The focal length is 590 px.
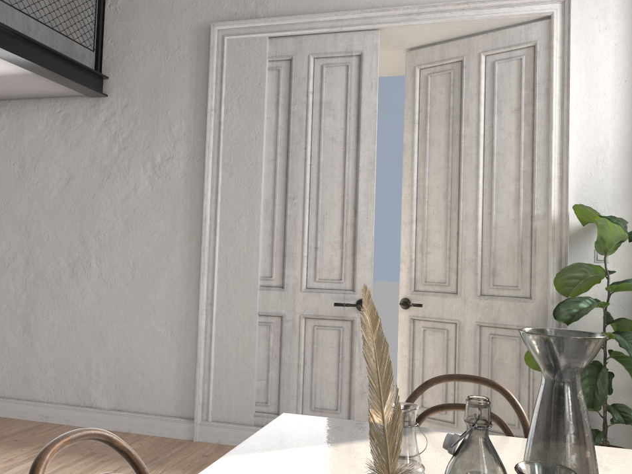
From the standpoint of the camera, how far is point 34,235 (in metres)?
4.55

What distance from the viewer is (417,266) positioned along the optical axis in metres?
4.10

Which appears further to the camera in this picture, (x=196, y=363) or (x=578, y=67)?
(x=196, y=363)

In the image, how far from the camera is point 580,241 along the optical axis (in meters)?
3.46

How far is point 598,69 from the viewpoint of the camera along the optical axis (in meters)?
3.48

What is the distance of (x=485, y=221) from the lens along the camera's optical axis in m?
3.80

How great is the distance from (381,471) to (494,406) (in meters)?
3.37

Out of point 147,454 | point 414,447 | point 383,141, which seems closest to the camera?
point 414,447

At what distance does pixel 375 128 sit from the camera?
3.86 meters

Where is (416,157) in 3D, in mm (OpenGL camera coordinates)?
(715, 567, -4147)

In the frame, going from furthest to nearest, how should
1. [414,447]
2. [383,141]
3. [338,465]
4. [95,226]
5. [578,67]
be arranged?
1. [383,141]
2. [95,226]
3. [578,67]
4. [338,465]
5. [414,447]

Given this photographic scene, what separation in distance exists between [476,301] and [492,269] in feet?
0.76

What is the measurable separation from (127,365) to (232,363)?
0.82m

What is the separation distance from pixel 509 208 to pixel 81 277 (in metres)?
3.10

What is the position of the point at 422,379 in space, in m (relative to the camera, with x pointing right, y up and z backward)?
(0.73, -0.98, -4.02)

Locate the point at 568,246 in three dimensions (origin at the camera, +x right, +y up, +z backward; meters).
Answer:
(1.48, -0.05, -3.43)

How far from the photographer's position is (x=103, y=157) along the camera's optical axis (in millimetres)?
4411

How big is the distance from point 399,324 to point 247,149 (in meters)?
1.63

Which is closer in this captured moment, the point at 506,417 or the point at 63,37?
the point at 506,417

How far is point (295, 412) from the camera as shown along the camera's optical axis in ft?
12.8

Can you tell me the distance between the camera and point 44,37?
462 centimetres

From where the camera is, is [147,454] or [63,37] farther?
[63,37]

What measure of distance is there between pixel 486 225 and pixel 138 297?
2.49m
